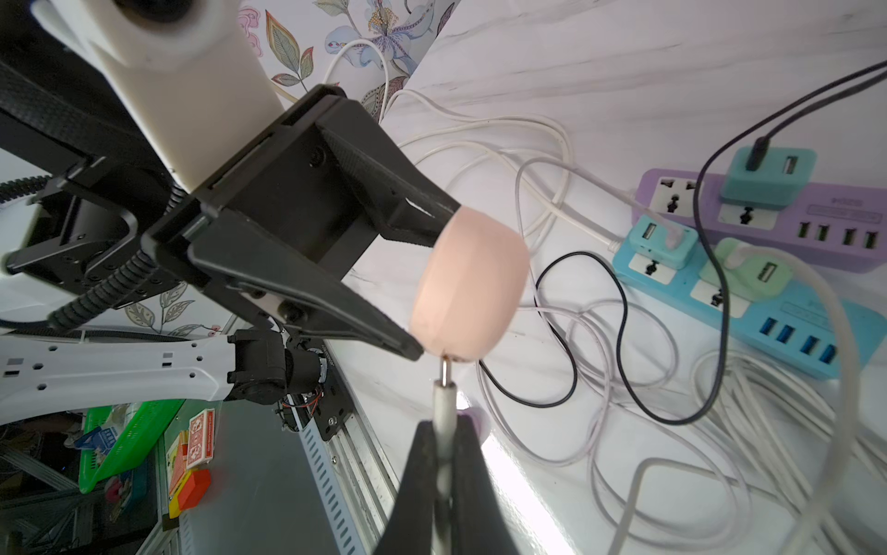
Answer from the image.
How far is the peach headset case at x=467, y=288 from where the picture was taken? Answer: Looks like 8.3 cm.
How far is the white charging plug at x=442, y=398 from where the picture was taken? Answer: Looks like 8.3 cm.
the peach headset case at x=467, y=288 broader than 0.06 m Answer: No
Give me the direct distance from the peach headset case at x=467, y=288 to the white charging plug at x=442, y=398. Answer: Around 2.9 cm.
